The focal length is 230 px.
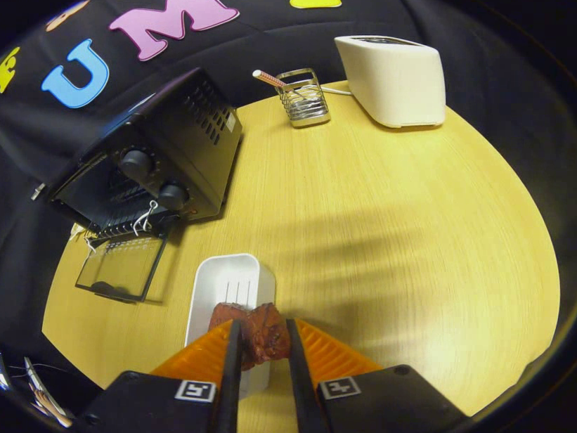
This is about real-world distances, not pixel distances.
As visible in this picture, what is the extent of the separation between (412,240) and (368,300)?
8.3 centimetres

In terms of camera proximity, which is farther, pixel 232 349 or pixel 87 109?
pixel 87 109

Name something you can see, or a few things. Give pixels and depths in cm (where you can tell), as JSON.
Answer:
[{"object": "white tray", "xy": [224, 285], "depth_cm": 23.3}, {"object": "toaster oven", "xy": [154, 158], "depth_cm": 21.3}, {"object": "wooden table", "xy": [400, 235], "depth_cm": 22.1}, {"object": "white toaster", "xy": [393, 81], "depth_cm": 22.7}, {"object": "wire holder", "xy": [305, 98]}]

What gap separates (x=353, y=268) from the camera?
8.51 inches

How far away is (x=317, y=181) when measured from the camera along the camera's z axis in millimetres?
312

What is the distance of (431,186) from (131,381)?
327 mm

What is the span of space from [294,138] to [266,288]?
12.35 inches

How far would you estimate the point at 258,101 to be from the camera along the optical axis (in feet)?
2.163

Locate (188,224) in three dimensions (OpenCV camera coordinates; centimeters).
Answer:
(-16.0, 1.4, 34.7)

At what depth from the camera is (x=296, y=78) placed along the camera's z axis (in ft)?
1.968

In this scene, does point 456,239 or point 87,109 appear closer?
point 456,239

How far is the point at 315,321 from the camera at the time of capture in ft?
0.632

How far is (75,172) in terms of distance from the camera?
19.5cm

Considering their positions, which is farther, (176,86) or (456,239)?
(176,86)

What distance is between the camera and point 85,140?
0.626 m

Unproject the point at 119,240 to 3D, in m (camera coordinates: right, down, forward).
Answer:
(-0.318, 0.047, 0.349)

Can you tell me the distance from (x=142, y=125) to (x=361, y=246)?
0.267 metres

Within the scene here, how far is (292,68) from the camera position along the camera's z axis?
1.876 ft
